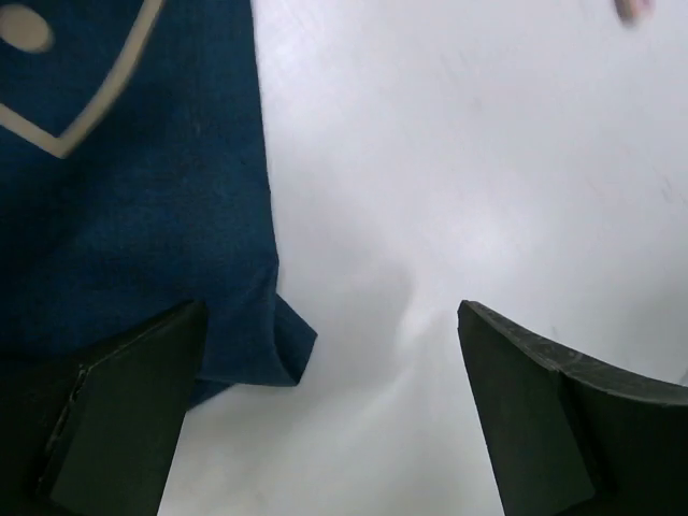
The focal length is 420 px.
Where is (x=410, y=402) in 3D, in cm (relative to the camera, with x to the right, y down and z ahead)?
(2.7, 5.9, 17.9)

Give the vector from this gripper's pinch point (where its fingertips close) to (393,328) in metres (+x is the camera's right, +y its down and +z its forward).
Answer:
(0.025, 0.010, 0.025)

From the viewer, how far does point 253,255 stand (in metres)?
0.157

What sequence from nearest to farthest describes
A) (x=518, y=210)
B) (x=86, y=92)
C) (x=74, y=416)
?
1. (x=74, y=416)
2. (x=86, y=92)
3. (x=518, y=210)

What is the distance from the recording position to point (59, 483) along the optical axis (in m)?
0.075

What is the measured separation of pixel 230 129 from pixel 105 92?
42 millimetres

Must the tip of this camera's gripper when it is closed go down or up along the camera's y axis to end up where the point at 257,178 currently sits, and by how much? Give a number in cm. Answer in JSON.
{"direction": "up", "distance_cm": 4.8}

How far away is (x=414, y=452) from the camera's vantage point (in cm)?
18.1

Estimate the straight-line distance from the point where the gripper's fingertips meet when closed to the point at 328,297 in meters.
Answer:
0.018

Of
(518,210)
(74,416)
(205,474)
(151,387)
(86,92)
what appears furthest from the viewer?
(518,210)

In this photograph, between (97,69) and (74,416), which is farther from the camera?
(97,69)

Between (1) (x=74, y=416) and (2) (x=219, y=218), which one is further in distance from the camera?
(2) (x=219, y=218)

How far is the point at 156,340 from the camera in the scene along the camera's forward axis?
0.111 m

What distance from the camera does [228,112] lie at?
0.497 ft

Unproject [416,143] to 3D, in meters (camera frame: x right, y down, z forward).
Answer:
(0.028, -0.049, 0.170)

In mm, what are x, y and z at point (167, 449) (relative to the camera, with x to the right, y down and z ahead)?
(-51, 53, 119)

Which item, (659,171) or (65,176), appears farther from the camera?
(659,171)

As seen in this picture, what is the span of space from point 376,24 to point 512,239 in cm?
10.5

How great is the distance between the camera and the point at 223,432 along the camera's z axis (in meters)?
0.162

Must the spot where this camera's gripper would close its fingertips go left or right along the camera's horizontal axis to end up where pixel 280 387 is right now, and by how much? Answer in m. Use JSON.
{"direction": "left", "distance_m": 0.021}

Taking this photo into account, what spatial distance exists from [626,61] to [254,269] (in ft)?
0.622

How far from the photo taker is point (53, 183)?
138 mm

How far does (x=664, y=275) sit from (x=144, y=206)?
235 millimetres

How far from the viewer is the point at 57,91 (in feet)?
0.446

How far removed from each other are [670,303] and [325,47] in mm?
202

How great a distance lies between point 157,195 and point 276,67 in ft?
0.211

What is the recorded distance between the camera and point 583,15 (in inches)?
7.18
